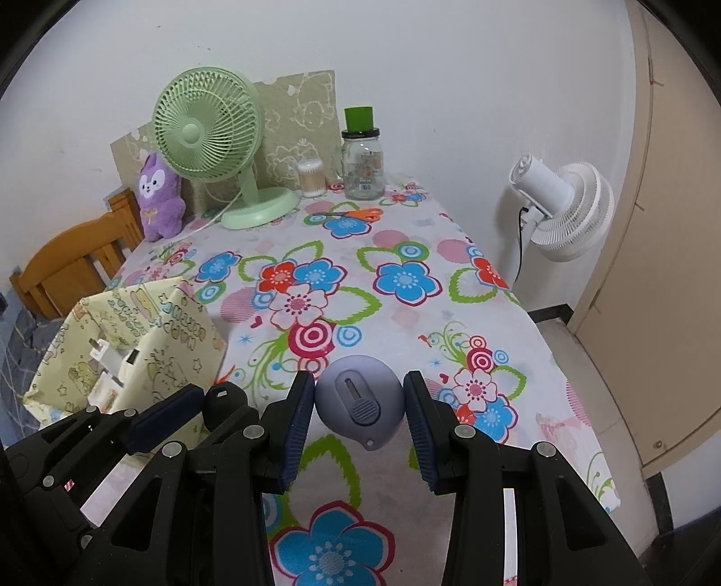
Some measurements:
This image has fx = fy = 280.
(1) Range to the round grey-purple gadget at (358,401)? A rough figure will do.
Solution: 111 millimetres
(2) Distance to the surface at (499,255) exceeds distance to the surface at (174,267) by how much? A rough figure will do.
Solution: 414 millimetres
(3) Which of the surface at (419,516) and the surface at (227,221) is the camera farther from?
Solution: the surface at (227,221)
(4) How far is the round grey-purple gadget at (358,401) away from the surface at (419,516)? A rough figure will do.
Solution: 120 millimetres
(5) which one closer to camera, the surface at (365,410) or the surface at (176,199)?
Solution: the surface at (365,410)
